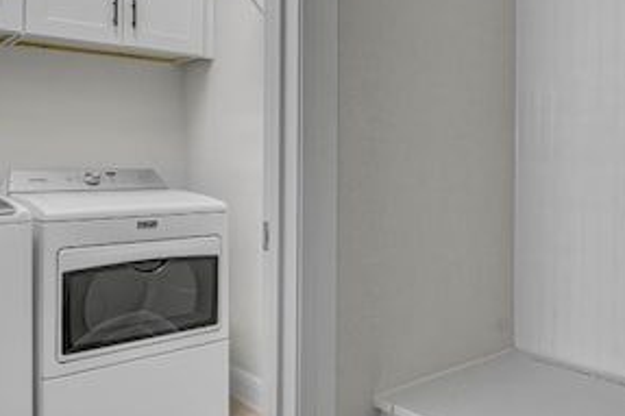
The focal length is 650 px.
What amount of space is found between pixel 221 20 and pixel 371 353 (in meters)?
2.07

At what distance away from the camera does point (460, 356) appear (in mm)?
1611

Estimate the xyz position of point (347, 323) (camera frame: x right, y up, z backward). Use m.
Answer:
(0.08, -0.24, -1.37)

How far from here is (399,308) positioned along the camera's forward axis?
57.6 inches

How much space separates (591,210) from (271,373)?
2.79ft

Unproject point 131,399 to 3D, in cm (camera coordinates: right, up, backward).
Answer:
(-63, -68, -254)

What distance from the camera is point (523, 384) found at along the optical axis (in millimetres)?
1512

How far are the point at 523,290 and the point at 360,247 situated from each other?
60cm

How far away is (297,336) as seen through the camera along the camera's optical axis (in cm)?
131

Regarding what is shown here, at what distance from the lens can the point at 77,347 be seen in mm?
2423

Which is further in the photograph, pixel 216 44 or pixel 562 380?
pixel 216 44

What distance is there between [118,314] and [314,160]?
1.49 m

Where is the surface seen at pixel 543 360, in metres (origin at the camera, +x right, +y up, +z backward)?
(0.60, -0.40, -1.67)

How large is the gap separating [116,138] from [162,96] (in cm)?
31

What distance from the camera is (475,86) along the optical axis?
1.60m

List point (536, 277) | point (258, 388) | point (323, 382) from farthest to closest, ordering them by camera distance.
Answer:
1. point (258, 388)
2. point (536, 277)
3. point (323, 382)

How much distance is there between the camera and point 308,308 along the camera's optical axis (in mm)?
1310

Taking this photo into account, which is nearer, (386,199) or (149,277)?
(386,199)

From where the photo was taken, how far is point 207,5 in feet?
10.00

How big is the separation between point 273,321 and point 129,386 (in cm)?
137

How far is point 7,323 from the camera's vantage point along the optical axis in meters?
2.31

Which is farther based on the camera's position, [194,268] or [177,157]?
[177,157]

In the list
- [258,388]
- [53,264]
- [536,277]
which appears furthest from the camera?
[258,388]
